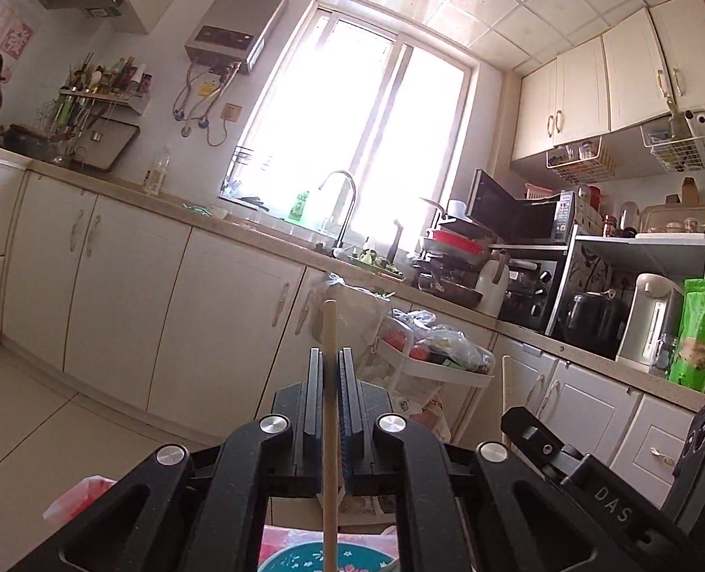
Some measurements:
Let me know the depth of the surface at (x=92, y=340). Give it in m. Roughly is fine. The surface at (x=92, y=340) sits about 0.86 m away.
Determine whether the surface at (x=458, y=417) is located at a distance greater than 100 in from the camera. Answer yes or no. No
